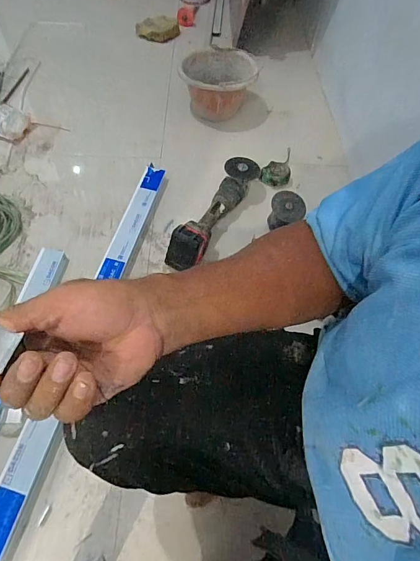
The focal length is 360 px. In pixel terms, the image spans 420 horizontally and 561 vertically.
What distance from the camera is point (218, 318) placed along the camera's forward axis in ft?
1.088

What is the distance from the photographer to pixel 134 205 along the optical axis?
96.0 cm

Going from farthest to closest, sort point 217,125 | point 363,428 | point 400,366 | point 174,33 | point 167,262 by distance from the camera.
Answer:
1. point 174,33
2. point 217,125
3. point 167,262
4. point 363,428
5. point 400,366

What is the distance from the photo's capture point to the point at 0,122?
1044 millimetres

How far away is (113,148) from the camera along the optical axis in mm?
1096

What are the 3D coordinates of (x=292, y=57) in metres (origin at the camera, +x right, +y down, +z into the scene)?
(0.324, -0.890, 1.336)

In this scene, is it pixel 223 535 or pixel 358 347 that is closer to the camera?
pixel 358 347

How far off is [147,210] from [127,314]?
2.459ft

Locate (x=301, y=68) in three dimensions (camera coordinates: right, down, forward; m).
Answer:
(0.351, -0.824, 1.310)

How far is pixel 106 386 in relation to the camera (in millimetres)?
287

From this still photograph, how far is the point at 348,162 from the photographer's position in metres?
1.120

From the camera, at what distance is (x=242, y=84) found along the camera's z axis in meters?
1.044

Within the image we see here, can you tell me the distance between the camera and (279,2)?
1250mm

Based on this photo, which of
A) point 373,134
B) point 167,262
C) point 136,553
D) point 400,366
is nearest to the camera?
point 400,366

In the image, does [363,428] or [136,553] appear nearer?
[363,428]

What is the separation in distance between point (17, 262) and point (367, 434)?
0.881m

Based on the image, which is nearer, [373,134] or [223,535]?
[223,535]

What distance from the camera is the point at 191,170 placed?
1178 millimetres

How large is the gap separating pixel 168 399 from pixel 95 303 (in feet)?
0.621

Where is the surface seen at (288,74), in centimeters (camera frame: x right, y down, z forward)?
(29.8, -78.6, 128.7)

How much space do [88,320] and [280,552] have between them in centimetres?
33.8

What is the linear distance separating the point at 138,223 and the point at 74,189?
263 mm

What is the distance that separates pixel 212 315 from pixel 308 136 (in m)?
1.053
